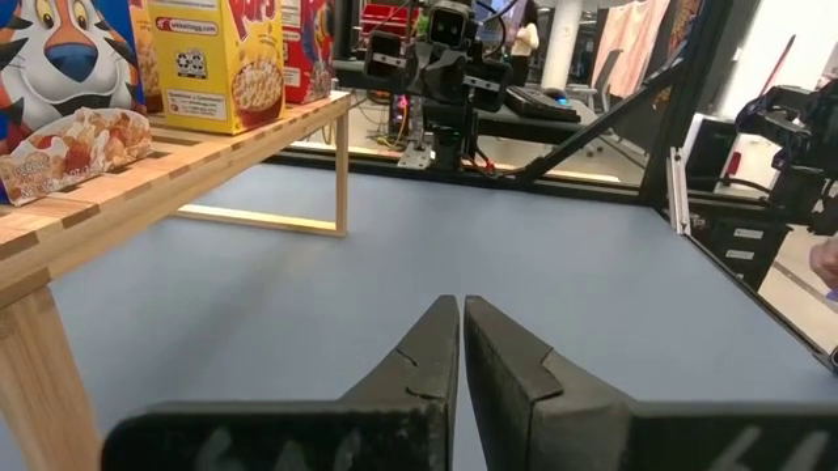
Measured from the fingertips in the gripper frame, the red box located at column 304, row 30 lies eleven centimetres to the left, ten centimetres up and twenty-nine centimetres forward.
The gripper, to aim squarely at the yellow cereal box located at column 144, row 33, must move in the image up.
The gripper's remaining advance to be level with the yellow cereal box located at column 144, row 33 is seventeen centimetres.
